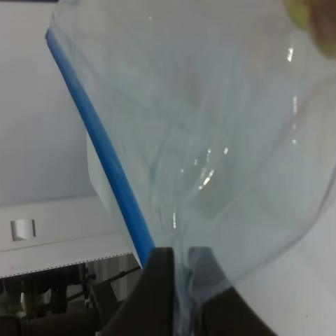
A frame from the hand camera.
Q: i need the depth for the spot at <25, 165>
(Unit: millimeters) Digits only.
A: 985
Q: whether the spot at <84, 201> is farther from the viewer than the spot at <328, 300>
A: yes
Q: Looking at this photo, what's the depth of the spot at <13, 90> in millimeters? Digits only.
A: 840
